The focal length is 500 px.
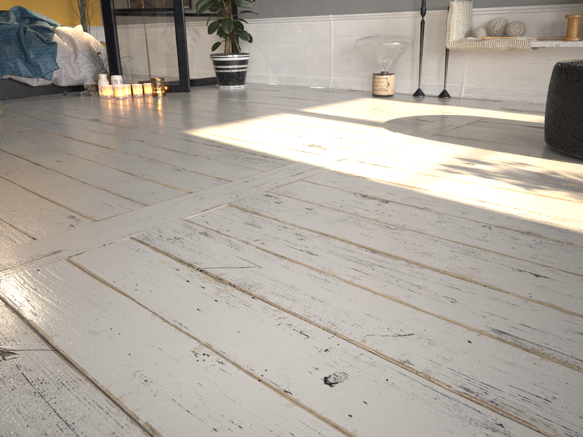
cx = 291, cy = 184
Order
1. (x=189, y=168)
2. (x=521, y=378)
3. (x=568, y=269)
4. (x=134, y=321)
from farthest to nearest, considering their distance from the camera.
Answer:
1. (x=189, y=168)
2. (x=568, y=269)
3. (x=134, y=321)
4. (x=521, y=378)

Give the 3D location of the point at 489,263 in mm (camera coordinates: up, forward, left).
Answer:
(-165, 1053, -413)

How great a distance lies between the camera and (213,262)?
108 centimetres

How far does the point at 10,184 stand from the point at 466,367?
61.6 inches

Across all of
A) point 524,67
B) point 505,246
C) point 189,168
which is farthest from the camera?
point 524,67

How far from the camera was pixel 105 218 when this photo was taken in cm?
141

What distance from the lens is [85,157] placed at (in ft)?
6.73

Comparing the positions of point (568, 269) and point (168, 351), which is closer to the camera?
point (168, 351)

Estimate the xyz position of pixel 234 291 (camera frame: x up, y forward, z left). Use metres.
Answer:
(-0.21, 0.96, 0.11)

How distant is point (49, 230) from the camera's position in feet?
4.21

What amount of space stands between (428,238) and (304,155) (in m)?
0.90

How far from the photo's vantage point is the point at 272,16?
4.64 meters

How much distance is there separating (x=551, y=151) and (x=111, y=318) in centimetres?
177

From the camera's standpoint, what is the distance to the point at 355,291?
95 centimetres

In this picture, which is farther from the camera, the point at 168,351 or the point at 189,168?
the point at 189,168

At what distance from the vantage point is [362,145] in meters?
2.15

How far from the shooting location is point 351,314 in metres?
0.87

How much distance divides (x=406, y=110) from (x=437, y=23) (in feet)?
3.16

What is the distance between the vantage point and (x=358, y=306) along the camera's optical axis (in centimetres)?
90

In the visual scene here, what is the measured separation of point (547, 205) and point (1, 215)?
1511 mm

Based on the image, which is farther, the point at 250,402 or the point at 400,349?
the point at 400,349

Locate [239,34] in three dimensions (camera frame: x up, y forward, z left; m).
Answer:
(1.28, 4.33, 0.45)

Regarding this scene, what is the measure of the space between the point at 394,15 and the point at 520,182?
2532 millimetres
